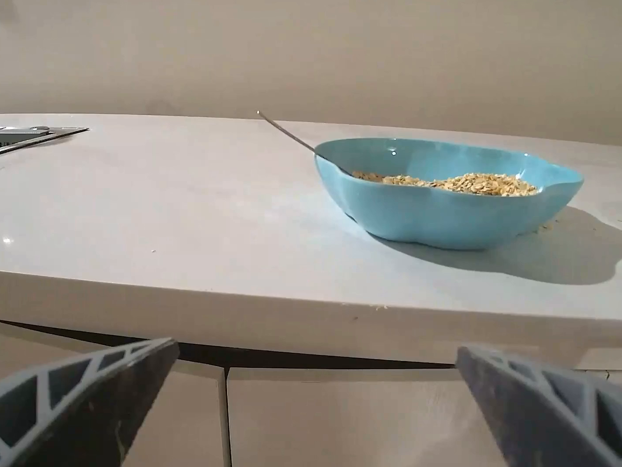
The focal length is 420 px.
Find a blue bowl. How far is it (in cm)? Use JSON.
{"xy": [404, 213], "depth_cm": 28.9}
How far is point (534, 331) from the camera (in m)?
0.240
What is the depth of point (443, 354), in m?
0.247
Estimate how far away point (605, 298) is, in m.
0.261
